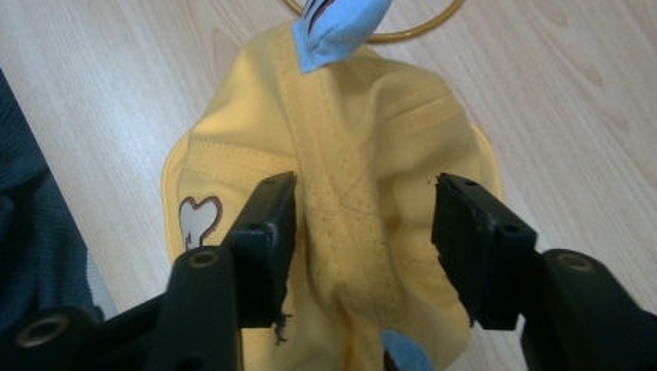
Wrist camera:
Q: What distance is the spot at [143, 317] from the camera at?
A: Close to 6.3 centimetres.
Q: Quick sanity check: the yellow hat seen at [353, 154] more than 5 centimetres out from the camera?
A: Yes.
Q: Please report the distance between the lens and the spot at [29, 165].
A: Looks like 25.5 centimetres.
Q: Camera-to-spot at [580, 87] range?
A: 24.1 centimetres or so.
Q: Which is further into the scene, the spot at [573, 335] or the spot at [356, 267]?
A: The spot at [356, 267] lies farther out.
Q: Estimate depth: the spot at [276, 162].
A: Approximately 12.1 centimetres.
